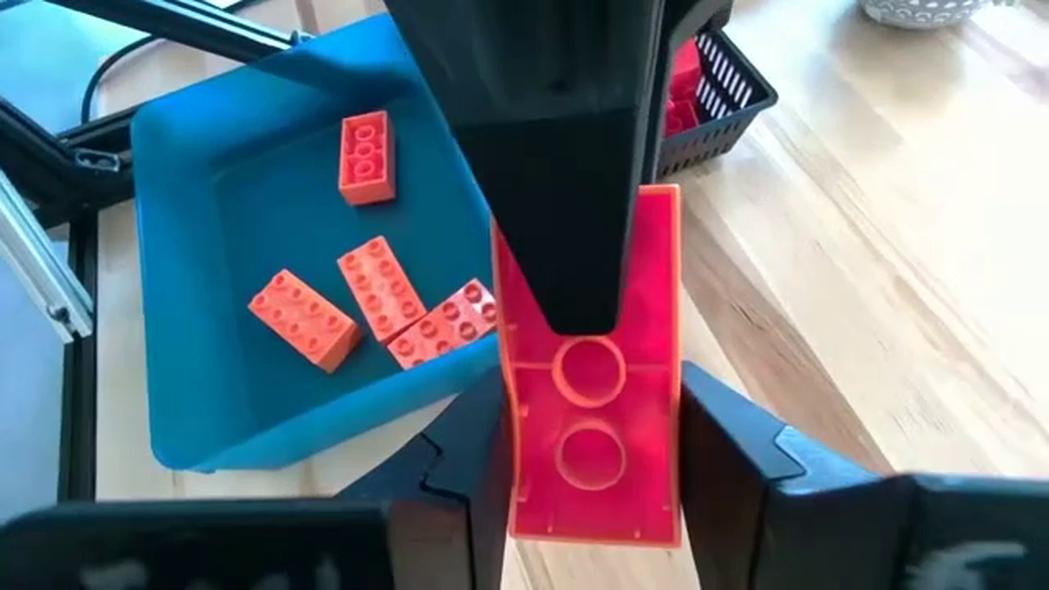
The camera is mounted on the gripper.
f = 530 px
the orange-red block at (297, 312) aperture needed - 3.1 centimetres
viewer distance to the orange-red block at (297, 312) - 30.4 centimetres
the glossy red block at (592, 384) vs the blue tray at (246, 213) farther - The blue tray
